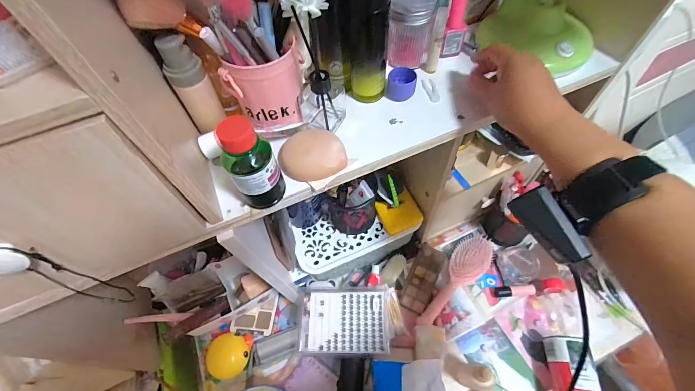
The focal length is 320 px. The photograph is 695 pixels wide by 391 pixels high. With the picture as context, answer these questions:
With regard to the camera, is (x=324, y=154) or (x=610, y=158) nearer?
(x=610, y=158)

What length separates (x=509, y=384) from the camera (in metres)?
0.510

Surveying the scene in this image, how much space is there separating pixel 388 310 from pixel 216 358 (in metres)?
0.308

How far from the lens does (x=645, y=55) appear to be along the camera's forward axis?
0.605 m

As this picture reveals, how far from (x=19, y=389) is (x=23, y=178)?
361mm

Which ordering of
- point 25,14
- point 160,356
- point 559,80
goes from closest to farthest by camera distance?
point 25,14 < point 559,80 < point 160,356

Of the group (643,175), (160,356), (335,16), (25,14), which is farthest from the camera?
(160,356)

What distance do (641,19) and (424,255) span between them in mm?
442

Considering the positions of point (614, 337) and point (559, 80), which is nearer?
point (559, 80)

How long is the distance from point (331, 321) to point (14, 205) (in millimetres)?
426

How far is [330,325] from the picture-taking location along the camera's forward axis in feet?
1.738

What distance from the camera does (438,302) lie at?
1.847 feet

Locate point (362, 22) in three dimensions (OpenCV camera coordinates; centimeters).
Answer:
(1.6, -17.6, 32.4)

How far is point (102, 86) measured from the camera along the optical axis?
0.181 m

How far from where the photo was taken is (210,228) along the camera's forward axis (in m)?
0.317

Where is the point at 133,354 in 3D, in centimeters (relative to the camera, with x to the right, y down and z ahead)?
(-36.0, 26.7, 53.4)

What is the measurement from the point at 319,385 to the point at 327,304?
5.22 inches

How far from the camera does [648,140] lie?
0.644 metres

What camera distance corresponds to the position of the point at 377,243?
559 millimetres

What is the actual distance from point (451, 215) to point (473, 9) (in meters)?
0.354

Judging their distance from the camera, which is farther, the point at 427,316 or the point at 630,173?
the point at 427,316

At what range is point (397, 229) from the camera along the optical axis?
56.2 cm

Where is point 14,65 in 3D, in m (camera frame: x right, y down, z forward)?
(-0.191, -0.074, 0.182)
